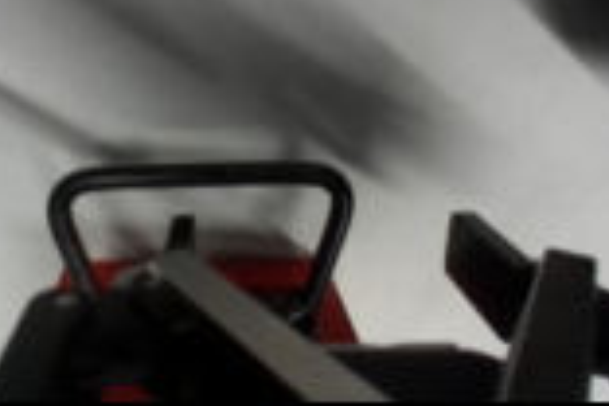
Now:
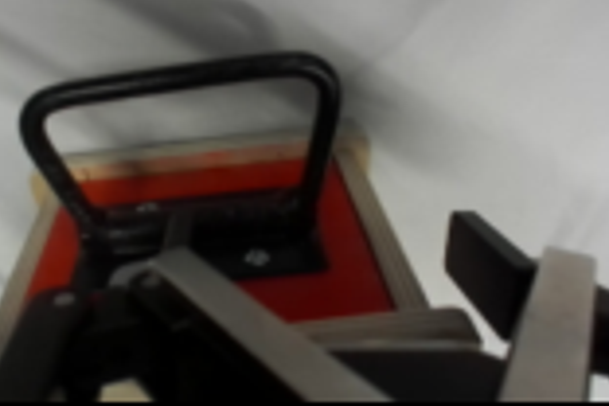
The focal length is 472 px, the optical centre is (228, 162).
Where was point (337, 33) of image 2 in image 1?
hidden
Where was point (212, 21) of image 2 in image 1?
hidden
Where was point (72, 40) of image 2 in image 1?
hidden
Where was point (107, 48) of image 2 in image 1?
hidden
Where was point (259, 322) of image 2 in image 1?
on the gripper
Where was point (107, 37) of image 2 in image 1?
hidden
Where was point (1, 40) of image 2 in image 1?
hidden
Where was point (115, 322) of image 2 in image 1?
on the gripper
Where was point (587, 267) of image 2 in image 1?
on the gripper
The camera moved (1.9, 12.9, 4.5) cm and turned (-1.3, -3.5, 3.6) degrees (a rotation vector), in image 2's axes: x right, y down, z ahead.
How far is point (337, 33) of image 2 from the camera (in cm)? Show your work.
Match in image 1: hidden, so can't triangulate
Depth ≈ 19.4 cm
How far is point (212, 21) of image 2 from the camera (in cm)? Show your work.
Match in image 1: hidden, so can't triangulate
Depth ≈ 18.8 cm
